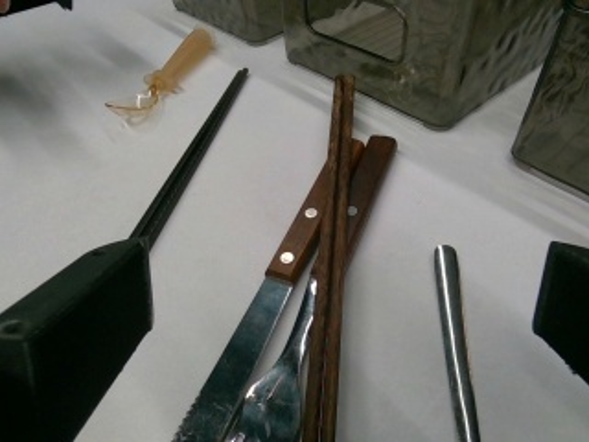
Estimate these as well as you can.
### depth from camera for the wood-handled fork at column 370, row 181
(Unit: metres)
About 0.198 metres from the camera.

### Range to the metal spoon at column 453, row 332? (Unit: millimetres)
It's roughly 151 millimetres from the lens.

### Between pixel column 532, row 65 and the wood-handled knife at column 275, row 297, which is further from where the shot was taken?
Probably pixel column 532, row 65.

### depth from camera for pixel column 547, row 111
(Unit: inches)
I'd estimate 7.2 inches.

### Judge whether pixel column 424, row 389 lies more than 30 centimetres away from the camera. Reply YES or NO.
NO

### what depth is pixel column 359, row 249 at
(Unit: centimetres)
18.4 centimetres or so.

